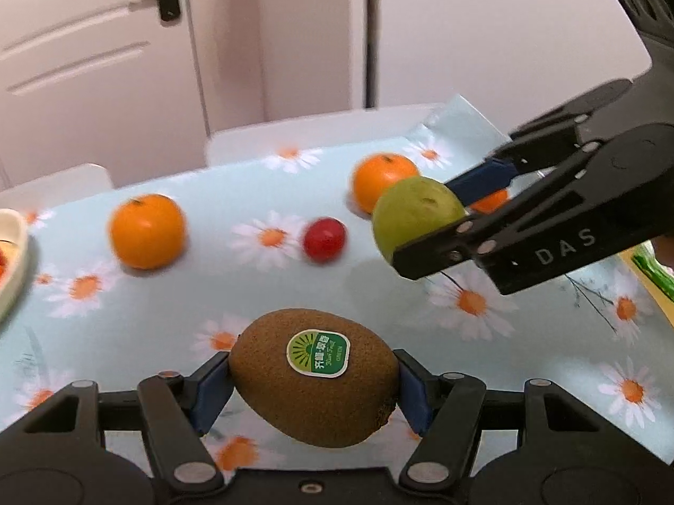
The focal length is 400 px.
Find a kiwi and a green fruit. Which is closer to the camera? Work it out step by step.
Kiwi: at (317, 410), depth ≈ 11.7 cm
Green fruit: at (415, 207), depth ≈ 18.5 cm
Depths: 11.7 < 18.5
Closer: kiwi
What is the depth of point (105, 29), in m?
0.878
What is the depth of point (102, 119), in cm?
106.0
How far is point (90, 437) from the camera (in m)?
0.069
